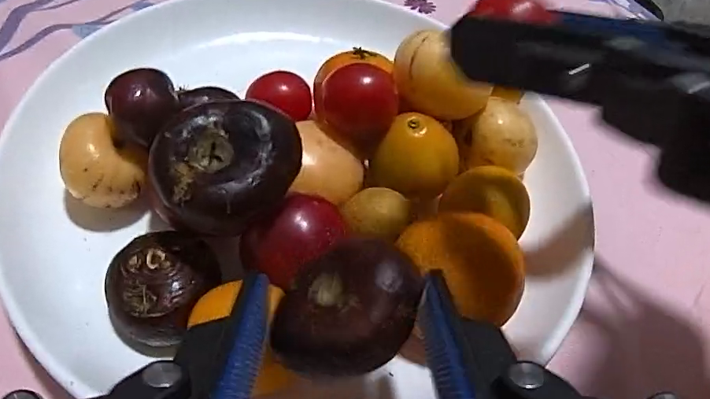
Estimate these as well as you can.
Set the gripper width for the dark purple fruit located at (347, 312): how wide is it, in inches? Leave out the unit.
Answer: 1.2
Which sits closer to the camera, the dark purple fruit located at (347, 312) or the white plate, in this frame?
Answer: dark purple fruit
